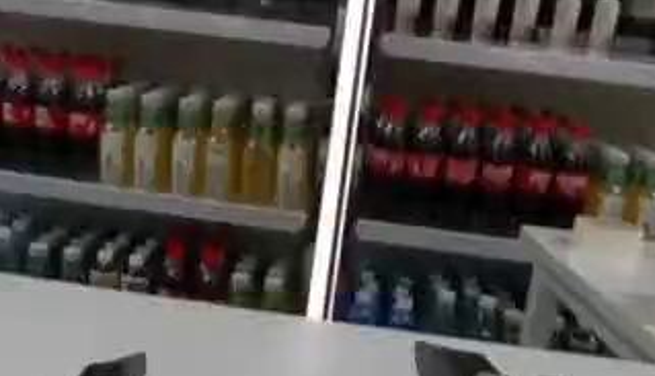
For this image, determine the depth of the spot at pixel <547, 169>. Give it in feet.
4.4 feet
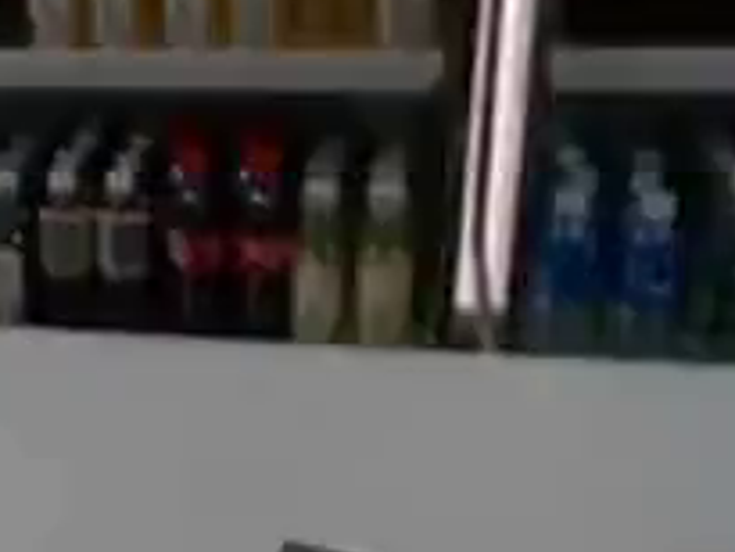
For this image, determine the depth of the spot at pixel <489, 252>. Give it in feet.
3.9 feet
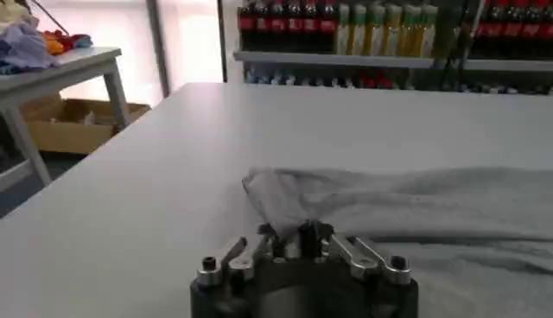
For this image, determine the depth of the spot at pixel <166, 50>. Give it in feet.
6.4 feet
